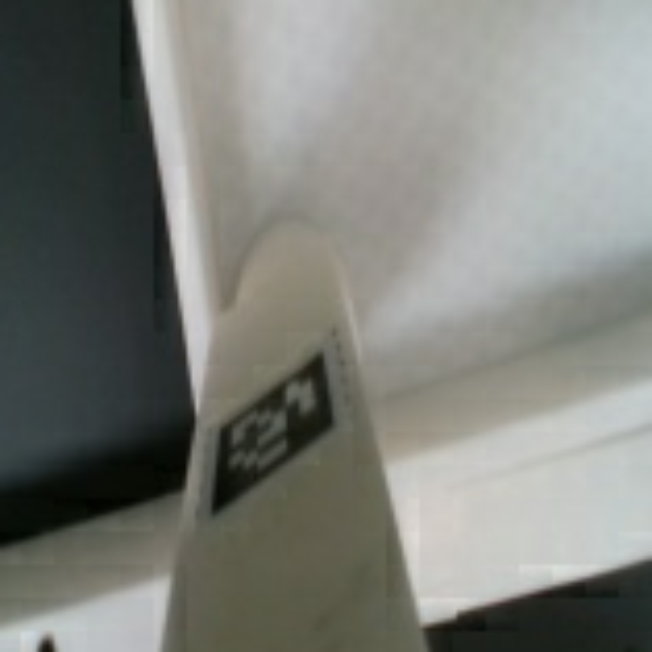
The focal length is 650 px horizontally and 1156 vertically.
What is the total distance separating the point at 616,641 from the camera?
213 millimetres

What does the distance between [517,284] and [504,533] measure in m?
0.04

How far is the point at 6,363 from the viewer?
7.27 inches

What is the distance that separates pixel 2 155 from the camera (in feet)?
0.58

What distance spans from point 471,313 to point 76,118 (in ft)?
0.37

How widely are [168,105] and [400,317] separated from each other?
75mm

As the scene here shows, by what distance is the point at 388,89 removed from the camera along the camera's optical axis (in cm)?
17.9

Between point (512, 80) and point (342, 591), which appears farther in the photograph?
point (512, 80)

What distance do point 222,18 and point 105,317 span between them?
0.06 meters

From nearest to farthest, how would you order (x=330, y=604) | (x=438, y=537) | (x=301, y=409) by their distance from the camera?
1. (x=330, y=604)
2. (x=301, y=409)
3. (x=438, y=537)

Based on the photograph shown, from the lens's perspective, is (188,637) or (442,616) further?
(442,616)

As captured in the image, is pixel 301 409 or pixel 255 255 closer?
pixel 301 409

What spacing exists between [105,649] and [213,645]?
0.10 metres

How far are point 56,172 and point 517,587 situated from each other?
139 mm

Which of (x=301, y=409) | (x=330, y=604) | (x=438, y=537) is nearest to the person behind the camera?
(x=330, y=604)

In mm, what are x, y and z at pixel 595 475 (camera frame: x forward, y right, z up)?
(172, 69, -22)

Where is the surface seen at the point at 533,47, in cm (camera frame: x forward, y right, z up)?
(18.1, 5.5, 4.2)

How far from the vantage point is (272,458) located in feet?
0.33

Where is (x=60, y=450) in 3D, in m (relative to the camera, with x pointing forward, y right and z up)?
(0.189, -0.078, -0.021)

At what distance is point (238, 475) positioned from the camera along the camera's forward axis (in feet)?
0.34

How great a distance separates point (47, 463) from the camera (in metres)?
0.19

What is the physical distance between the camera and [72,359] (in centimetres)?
18.6

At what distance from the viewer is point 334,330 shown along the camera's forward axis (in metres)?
0.12
